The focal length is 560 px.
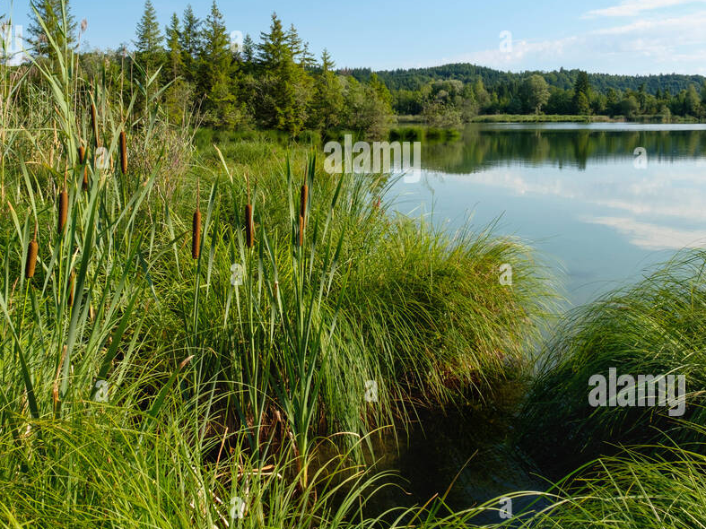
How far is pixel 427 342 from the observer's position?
4367 millimetres

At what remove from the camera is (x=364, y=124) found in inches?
1396

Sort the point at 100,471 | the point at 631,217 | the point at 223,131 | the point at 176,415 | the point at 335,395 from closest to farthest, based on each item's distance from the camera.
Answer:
the point at 100,471, the point at 176,415, the point at 335,395, the point at 631,217, the point at 223,131

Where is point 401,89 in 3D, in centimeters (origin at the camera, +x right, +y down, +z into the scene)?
(623, -2254, 6975)

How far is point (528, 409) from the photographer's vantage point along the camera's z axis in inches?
163

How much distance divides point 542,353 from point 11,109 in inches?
221

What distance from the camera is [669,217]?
1111 cm

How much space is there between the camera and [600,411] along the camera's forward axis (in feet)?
12.0

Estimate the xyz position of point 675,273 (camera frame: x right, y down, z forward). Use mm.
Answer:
(2741, 63, 4711)

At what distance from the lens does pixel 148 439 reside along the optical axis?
7.70 feet

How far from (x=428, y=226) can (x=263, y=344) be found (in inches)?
110

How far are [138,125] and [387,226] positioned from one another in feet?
14.8

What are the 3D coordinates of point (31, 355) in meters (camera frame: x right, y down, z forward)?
(-1.25, 0.34, 2.29)

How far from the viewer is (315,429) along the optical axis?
12.1ft

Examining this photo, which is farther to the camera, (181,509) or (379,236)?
(379,236)

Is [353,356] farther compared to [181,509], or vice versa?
[353,356]

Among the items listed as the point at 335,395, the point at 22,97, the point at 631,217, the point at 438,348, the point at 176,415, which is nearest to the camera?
the point at 176,415

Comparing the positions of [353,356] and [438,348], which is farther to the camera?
[438,348]

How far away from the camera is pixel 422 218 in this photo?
544 centimetres

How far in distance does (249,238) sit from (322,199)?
1240mm

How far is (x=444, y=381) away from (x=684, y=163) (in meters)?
21.1

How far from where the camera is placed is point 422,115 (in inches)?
2124

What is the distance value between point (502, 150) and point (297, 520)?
30947 mm
